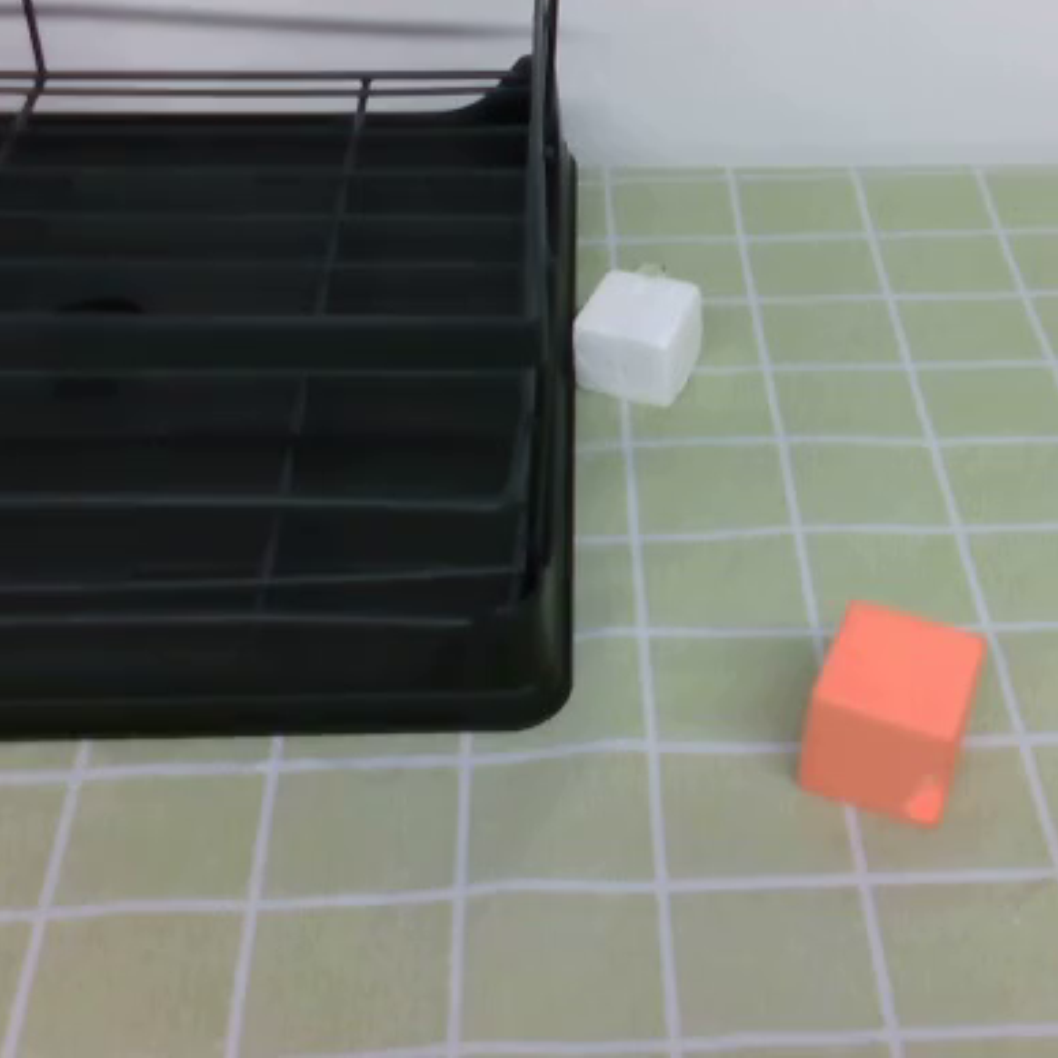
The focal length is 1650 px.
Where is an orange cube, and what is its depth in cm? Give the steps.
Pixel: (893, 710)
Edges: (861, 809), (914, 617)
Size in pixels = √((914 - 861)² + (809 - 617)²) = 199 px
Real size ≈ 4.8 cm
Depth = focal length × real size / size in pixels = 1650 × 4.8 / 199 = 39.8 cm
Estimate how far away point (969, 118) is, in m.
0.664
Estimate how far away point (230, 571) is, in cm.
42.7
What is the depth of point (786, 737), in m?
0.417
